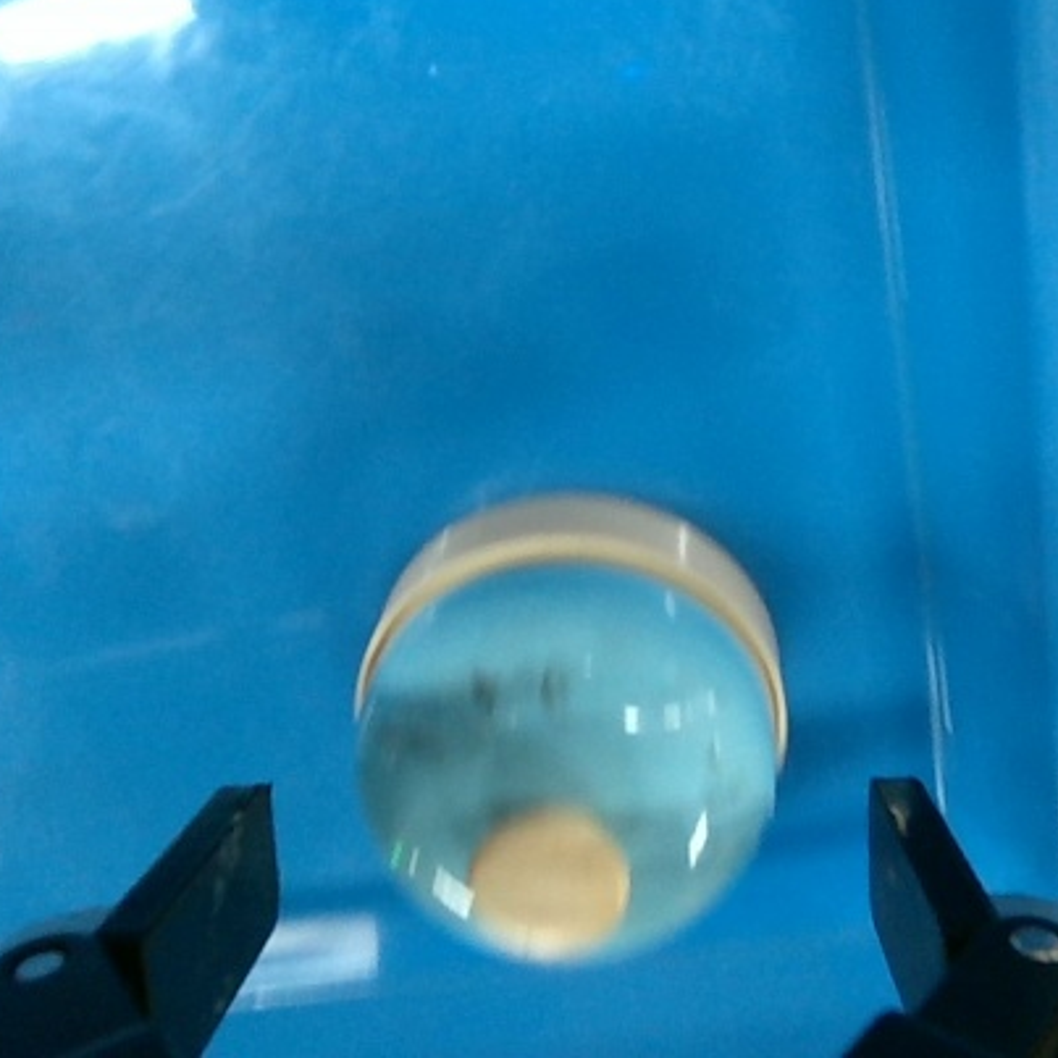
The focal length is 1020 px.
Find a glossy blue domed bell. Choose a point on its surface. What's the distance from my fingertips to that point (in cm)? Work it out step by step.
Where the fingertips would meet: at (571, 802), depth ~ 16.4 cm
Glossy blue domed bell: at (573, 757), depth ~ 12.4 cm
Ahead = object depth - fingertip depth = 12.4 - 16.4 = -4.0 cm
Right of the fingertips ~ 0.3 cm
Down from the fingertips ~ -2.0 cm
Distance = sqrt(ahead**2 + right**2 + down**2) = sqrt((-4.0)**2 + 0.3**2 + (-2.0)**2) = 4.5 cm
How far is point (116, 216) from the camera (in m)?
0.14
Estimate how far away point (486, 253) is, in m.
0.14
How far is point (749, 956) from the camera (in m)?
0.18
